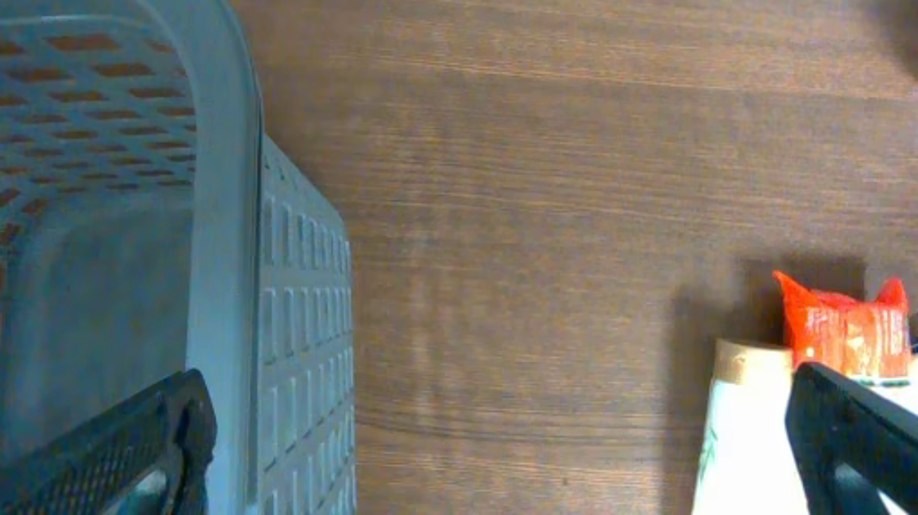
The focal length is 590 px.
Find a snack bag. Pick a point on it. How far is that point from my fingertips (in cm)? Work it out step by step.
Where the fingertips would meet: pixel (498, 399), depth ~ 9.5 cm
Snack bag: pixel (848, 334), depth ~ 37.3 cm
Forward = object depth - fingertip depth = 37.3 - 9.5 = 27.8 cm
Right of the fingertips ~ 22.2 cm
Down from the fingertips ~ 5.7 cm
Straight-line distance = sqrt(forward**2 + right**2 + down**2) = sqrt(27.8**2 + 22.2**2 + 5.7**2) = 36.0 cm
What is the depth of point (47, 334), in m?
0.400
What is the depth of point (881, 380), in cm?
37.2
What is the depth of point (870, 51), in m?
0.453
